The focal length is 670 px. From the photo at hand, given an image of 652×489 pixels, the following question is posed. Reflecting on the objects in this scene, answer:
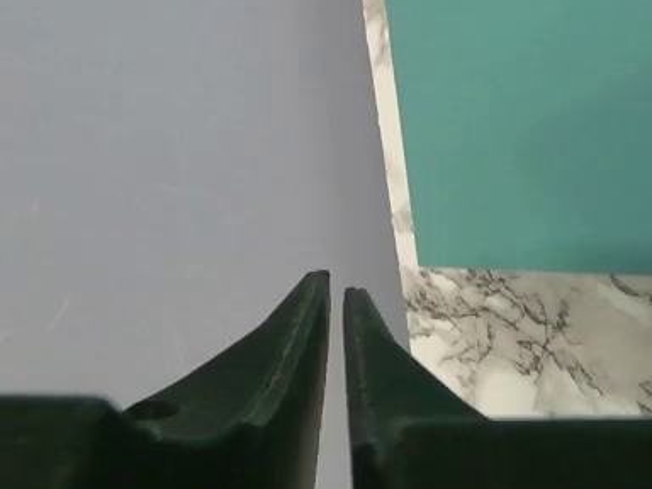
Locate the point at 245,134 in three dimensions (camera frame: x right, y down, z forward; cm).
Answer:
(-3.7, -5.1, 31.2)

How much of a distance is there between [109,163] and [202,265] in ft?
0.20

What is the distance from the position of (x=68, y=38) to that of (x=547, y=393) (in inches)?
9.42

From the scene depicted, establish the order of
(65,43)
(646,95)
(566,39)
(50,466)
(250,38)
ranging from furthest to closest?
(250,38) > (65,43) > (566,39) > (646,95) > (50,466)

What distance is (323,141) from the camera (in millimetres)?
324

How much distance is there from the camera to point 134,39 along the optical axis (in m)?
0.29

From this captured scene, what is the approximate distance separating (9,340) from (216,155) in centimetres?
11.6

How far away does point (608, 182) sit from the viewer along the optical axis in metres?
0.17

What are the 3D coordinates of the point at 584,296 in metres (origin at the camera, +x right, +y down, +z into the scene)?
(0.077, 0.015, 0.195)

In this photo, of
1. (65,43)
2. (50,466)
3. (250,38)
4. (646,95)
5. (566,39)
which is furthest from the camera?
(250,38)

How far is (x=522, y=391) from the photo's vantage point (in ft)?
0.75

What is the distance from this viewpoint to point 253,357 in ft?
0.34

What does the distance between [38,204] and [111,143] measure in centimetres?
3.9

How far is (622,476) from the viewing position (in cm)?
3.1

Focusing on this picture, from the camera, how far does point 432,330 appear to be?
0.929ft

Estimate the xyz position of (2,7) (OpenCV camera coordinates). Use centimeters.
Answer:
(-13.4, -9.9, 27.7)

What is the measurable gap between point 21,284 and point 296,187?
0.13 metres

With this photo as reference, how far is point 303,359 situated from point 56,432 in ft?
0.23

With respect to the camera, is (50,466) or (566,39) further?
(566,39)

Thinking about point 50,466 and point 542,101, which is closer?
point 50,466

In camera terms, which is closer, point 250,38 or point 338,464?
point 338,464

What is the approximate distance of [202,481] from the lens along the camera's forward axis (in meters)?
0.04

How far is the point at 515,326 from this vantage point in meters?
0.23
